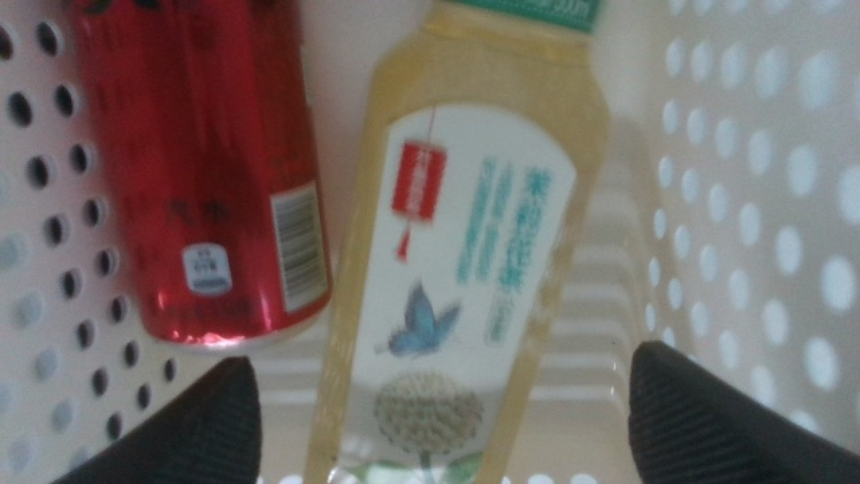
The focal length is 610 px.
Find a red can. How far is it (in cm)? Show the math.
Position in the image: (192, 61)
Edge pixels: (109, 179), (315, 154)
Size in pixels = sqrt((315 - 109)^2 + (179 - 154)^2) = 208 px
Real size: about 5.3 cm
Distance from the camera = focal length * real size / size in pixels = 610 * 5.3 / 208 = 15.5 cm
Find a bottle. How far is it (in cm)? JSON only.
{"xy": [488, 121], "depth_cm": 17.5}
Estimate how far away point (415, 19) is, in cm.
20.4
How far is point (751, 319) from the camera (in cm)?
15.7
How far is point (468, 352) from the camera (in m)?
0.19
